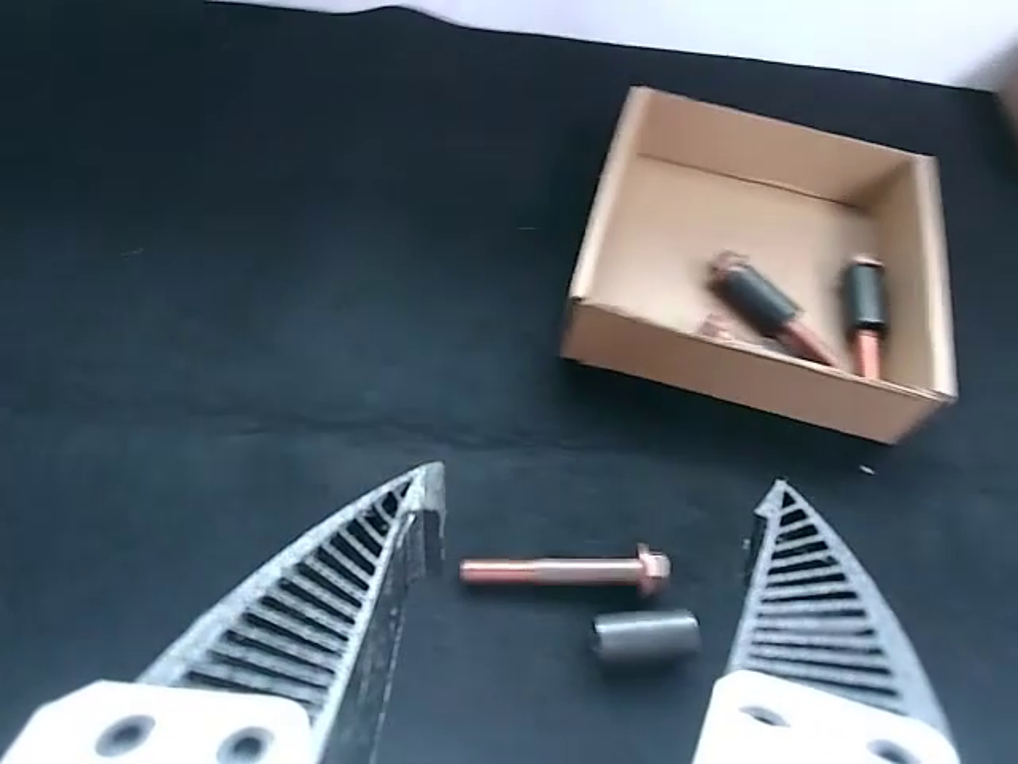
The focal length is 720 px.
- real length of the short loose black sleeve?
- 3.5 cm
- Find the true width of the short loose black sleeve.
- 1.6 cm
- Kindly provide the distance between the bare copper bolt at pixel (557, 567) and the short loose black sleeve at pixel (648, 639).
- 3.9 cm
